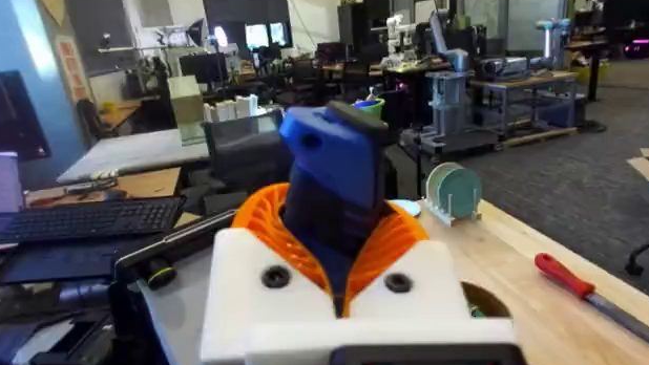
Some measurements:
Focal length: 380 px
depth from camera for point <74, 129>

2.836m.

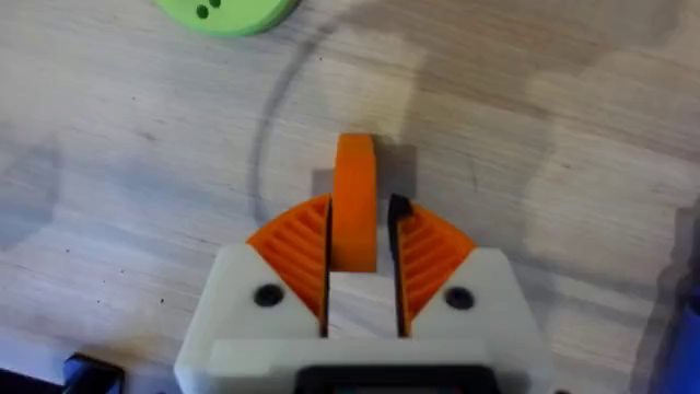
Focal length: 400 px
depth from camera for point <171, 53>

0.229m.

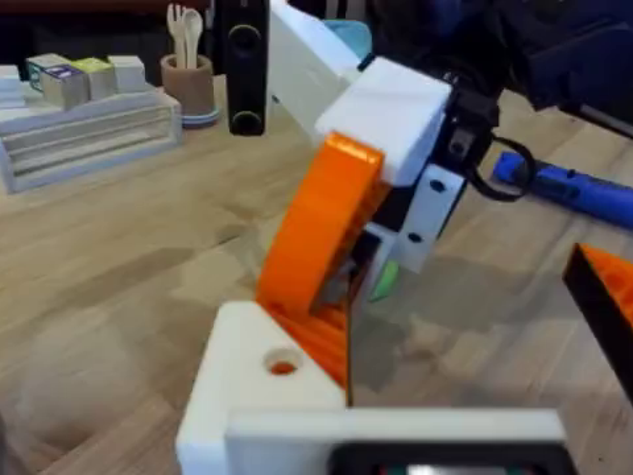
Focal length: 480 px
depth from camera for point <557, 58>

0.250m.

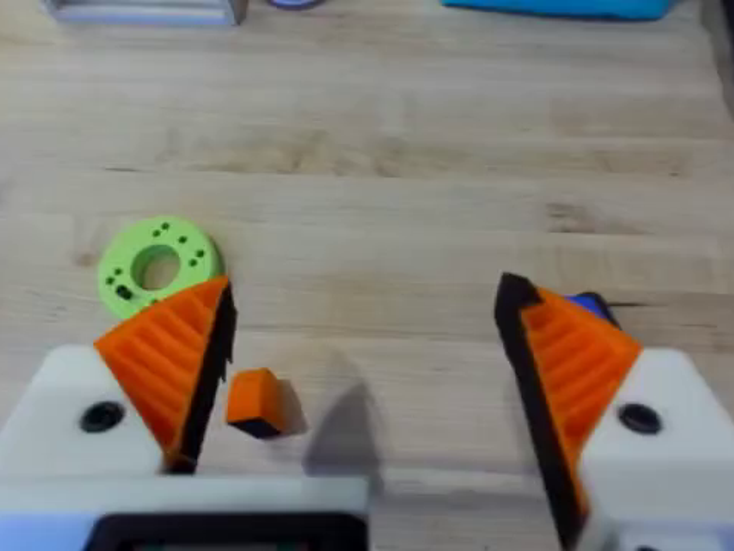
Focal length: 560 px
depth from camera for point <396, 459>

0.377m.

